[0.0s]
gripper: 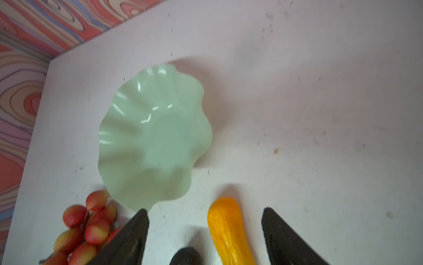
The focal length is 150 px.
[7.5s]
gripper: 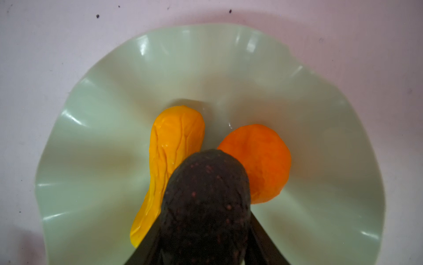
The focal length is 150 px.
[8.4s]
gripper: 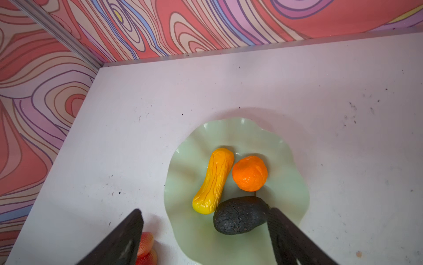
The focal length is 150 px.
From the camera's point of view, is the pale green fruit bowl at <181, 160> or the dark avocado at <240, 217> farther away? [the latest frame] The pale green fruit bowl
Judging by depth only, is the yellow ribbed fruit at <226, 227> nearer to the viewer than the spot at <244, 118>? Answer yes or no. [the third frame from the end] Yes
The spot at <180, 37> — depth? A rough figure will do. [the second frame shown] 10 centimeters
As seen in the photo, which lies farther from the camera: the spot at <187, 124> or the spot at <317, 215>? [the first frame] The spot at <187, 124>
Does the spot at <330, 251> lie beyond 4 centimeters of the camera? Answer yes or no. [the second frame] Yes
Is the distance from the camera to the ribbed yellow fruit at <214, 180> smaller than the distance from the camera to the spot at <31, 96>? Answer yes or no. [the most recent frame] Yes
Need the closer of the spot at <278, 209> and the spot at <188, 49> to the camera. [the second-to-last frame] The spot at <188, 49>
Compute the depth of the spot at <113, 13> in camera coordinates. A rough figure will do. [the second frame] 17 centimeters
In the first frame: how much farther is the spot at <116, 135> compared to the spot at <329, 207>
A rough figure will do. 11 centimeters
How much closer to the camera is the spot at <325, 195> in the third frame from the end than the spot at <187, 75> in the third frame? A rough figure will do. 26 centimeters
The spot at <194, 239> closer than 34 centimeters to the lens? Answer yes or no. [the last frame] Yes
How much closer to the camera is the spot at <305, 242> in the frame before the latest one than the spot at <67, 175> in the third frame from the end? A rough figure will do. 30 centimeters
